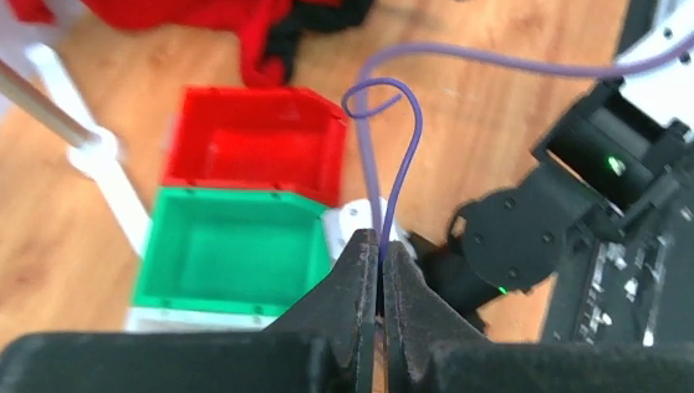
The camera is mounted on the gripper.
**How far does the spot at pixel (187, 59) lie from the point of view of this shot (cm)?**
71.2

**How far does the spot at pixel (87, 31) lie from the point of view of this shot (cm)?**
74.8

**How far does the spot at pixel (356, 129) lie from the point of view of this shot (cm)?**
64.0

**How far does the spot at pixel (299, 23) lie from the point of view of this shot (cm)?**
63.8

